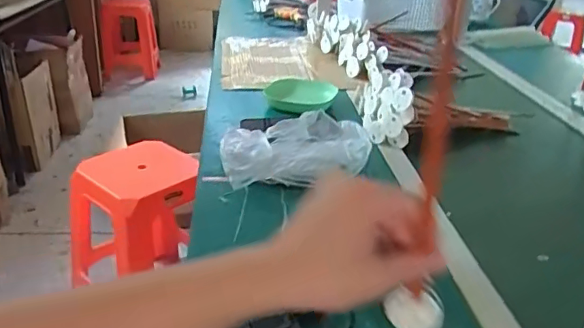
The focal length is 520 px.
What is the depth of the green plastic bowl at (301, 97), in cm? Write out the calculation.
Opposite edges: (263, 92), (334, 100)
Real size ≈ 14.8 cm
Size in the image = √((334 − 263)² + (100 − 92)²) = 71 px
Depth = focal length × real size / size in the image = 520 × 14.8 / 71 = 108.4 cm
